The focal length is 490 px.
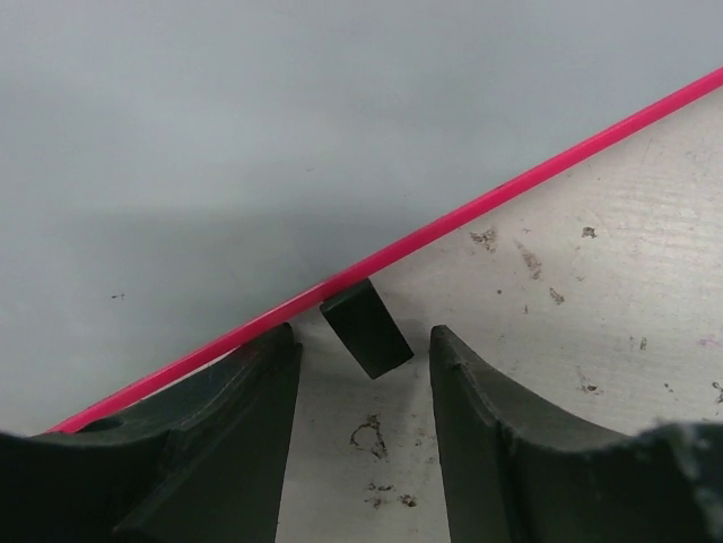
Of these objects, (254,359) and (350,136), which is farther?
(350,136)

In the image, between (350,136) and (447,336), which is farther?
(350,136)

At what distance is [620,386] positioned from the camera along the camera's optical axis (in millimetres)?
154

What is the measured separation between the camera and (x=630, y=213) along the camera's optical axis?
0.151 m

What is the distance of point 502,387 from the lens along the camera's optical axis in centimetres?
9.1

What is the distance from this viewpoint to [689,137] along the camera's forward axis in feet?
0.490

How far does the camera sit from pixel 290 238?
150 mm

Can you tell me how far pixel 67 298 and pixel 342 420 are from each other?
0.093 m

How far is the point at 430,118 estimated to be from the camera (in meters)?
0.148

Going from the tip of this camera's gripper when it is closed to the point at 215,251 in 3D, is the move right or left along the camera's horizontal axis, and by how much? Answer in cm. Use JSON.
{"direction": "left", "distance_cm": 4.4}

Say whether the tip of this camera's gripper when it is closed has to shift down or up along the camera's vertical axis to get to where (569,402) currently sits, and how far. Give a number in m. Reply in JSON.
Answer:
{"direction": "down", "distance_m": 0.023}

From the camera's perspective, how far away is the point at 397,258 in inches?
5.93

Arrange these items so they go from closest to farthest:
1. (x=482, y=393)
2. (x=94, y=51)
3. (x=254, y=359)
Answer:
(x=482, y=393), (x=254, y=359), (x=94, y=51)

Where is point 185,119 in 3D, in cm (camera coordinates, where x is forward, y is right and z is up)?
(14.8, -5.2, 4.5)

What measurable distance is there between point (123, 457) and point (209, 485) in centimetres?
2.8

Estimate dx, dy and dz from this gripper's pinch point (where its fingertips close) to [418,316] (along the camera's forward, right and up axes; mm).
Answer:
(3, 18, 5)

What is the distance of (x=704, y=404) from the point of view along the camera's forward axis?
0.155 metres

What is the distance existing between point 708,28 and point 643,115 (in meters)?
0.033

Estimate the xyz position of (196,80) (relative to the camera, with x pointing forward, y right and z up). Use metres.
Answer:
(0.147, -0.049, 0.057)

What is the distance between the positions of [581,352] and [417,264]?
0.197 ft

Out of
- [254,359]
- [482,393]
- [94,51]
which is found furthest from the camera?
[94,51]

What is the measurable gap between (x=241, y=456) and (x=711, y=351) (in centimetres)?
15.1

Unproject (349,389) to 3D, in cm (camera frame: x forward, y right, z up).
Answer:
(15.4, -0.4, -3.7)

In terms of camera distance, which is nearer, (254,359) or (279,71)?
(254,359)

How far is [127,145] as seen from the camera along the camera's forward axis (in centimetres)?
14.8

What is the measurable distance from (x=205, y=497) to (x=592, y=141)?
14.2 centimetres

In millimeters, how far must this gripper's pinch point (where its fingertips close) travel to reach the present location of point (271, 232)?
41
